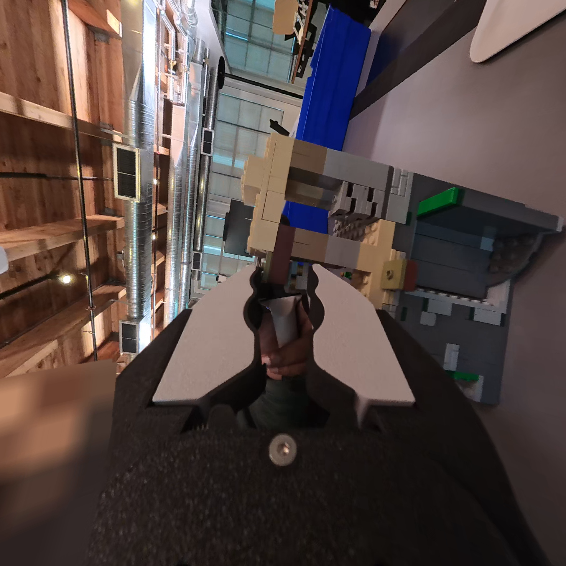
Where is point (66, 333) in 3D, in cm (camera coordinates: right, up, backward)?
(-280.9, -65.1, -307.6)

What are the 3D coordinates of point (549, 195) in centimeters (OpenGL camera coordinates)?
(15.8, 5.2, -14.0)

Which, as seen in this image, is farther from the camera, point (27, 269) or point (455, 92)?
point (27, 269)

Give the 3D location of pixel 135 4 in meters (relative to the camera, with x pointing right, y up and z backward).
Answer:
(-1.698, 3.204, -2.732)

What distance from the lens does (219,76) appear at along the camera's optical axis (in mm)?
3766

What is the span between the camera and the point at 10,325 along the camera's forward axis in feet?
8.98

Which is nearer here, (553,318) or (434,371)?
(434,371)

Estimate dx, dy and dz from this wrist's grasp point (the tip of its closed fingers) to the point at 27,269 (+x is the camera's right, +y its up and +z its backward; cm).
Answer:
(-302.2, 15.0, -266.5)

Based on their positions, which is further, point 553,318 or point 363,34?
point 363,34

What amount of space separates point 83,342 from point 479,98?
5341 mm

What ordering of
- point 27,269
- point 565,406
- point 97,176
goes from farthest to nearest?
point 97,176, point 27,269, point 565,406

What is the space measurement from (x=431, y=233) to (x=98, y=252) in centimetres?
495.6

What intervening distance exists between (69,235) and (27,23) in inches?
80.99

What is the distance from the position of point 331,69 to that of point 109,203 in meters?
4.66

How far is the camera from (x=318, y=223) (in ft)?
1.88

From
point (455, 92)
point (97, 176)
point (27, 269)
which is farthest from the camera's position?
point (97, 176)

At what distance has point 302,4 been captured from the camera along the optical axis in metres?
2.44

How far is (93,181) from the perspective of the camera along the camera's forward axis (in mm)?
3596

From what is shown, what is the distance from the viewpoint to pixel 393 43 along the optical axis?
0.40m

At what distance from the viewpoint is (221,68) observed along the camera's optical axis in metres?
3.72

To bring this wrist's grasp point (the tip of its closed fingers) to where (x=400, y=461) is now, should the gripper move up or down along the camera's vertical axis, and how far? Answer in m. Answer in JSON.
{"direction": "down", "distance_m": 0.044}

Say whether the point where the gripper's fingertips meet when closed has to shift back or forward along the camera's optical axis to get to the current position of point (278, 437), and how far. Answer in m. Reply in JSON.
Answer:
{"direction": "back", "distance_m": 0.092}

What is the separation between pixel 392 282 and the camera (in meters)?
0.14

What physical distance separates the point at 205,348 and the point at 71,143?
4.44 meters

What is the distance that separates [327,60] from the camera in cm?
51.4

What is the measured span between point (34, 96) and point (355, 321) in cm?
413.9

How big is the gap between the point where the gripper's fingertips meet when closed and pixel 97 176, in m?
4.80
